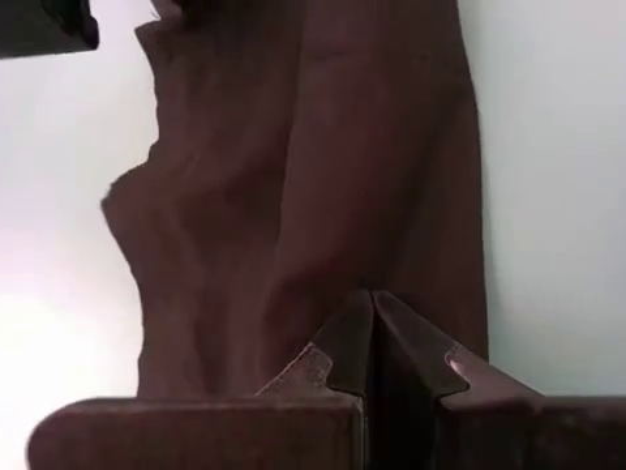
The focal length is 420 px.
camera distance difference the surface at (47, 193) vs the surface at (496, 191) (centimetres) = 16.8
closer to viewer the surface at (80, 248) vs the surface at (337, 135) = surface at (337, 135)
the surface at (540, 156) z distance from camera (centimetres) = 11.7
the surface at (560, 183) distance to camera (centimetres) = 11.3
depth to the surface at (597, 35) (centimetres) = 11.6
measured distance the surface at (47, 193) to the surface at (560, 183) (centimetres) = 30.4
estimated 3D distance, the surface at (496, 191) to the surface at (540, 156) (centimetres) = 1.5
